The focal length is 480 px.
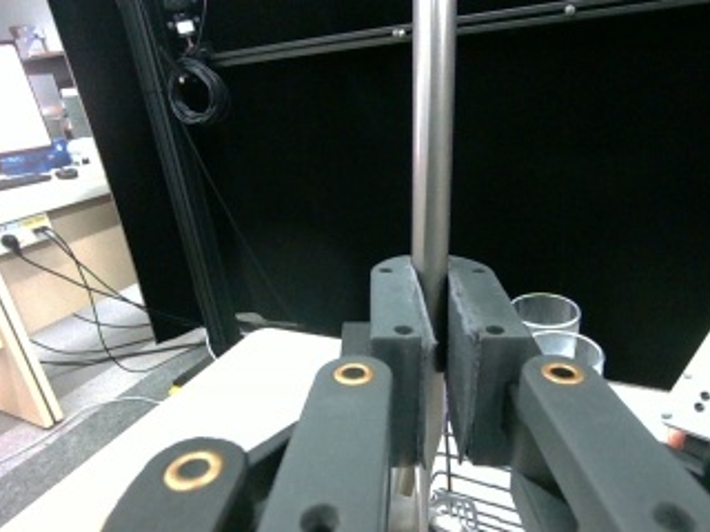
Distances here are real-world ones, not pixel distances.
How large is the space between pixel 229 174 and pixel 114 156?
315mm

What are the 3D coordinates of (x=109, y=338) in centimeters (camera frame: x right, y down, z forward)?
(-105.0, 31.0, 213.8)

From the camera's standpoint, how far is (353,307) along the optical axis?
4.798 ft

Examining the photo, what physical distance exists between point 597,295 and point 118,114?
135.5 centimetres

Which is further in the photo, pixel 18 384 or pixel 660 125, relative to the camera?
pixel 18 384

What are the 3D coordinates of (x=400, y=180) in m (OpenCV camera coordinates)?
(0.118, -0.219, 1.231)

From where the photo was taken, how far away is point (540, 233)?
109.9 cm

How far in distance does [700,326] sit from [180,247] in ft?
4.811

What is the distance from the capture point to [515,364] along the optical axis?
0.078m

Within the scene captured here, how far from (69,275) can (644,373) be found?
1703 millimetres

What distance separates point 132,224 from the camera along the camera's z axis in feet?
4.924

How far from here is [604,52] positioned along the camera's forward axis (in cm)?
90.9

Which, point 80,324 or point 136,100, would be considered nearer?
point 136,100

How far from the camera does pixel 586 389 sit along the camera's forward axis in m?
0.066

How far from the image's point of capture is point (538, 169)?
1.050 meters

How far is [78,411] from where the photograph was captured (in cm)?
169.8

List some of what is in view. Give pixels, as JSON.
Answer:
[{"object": "utensil", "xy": [431, 134]}, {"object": "wire basket", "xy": [458, 502]}]

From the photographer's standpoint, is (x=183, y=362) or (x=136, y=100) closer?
(x=136, y=100)
